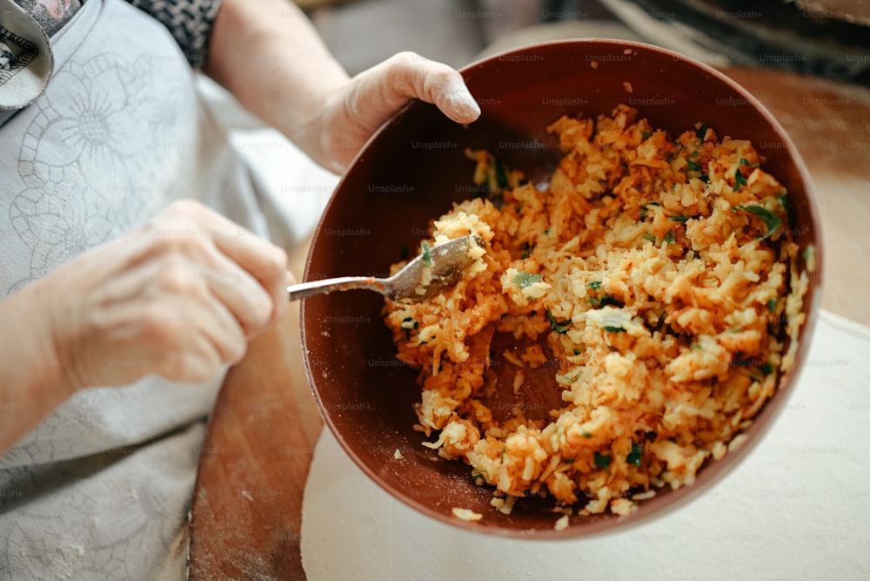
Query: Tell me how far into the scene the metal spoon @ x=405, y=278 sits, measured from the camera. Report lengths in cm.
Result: Close to 40 centimetres.
